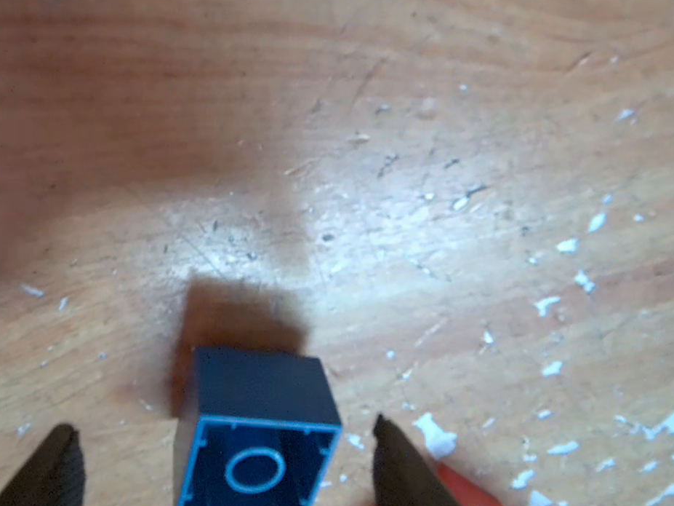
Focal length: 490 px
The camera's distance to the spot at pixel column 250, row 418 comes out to 11 cm.
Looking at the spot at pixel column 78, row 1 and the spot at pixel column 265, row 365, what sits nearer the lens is the spot at pixel column 78, row 1.
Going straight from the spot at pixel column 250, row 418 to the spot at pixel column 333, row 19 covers 8 cm.
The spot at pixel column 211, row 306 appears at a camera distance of 12 cm.
